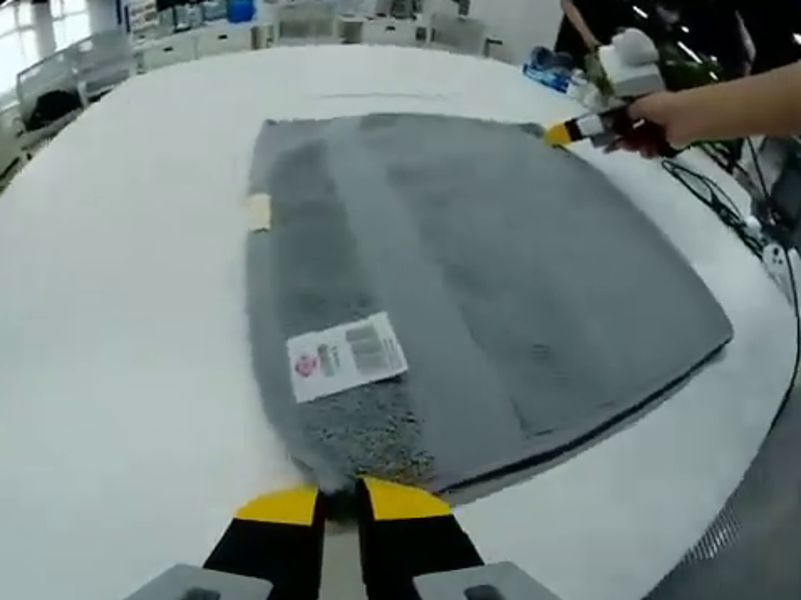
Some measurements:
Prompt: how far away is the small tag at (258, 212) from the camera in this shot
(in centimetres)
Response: 22.0cm, roughly.

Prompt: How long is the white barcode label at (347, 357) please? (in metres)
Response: Probably 0.047m.

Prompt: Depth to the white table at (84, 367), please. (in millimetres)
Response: Somewhere near 146mm.

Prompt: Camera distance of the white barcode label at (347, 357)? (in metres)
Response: Approximately 0.147m.

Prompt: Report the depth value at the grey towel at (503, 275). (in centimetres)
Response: Close to 18.4cm.

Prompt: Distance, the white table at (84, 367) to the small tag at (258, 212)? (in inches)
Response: Close to 5.7in.

